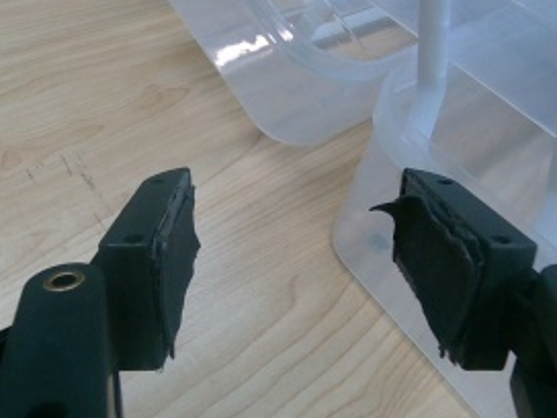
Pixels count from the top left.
[request] Say the depth of pixel <338, 265>. Give it in centimeters. No need to be exact.
[reply] 25 centimetres
[request] Roughly how far is pixel <418, 246> from pixel <56, 54> in the actual scene in centimeters? No need to be exact.
[reply] 31 centimetres
[request] How much distance separates the camera from pixel <56, 54> in centimeters? No need to be exact.
[reply] 32 centimetres
[request] Which is farther out, pixel <302, 275> or pixel <5, 27>?
[reply] pixel <5, 27>
[request] Pick the nearer of pixel <138, 123> and pixel <345, 33>.
[reply] pixel <138, 123>
